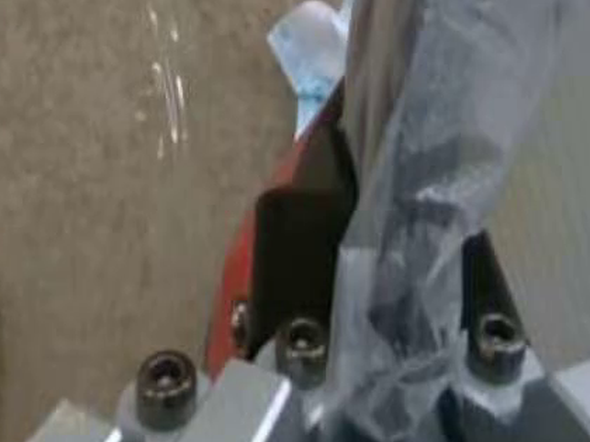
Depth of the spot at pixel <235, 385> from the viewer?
Around 8.9cm

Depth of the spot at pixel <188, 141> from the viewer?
Around 40.5cm

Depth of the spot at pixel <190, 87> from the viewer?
Around 41.6cm

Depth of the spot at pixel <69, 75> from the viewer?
Around 40.4cm

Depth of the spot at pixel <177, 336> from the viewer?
Around 36.9cm

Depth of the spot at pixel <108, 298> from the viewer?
Around 36.9cm

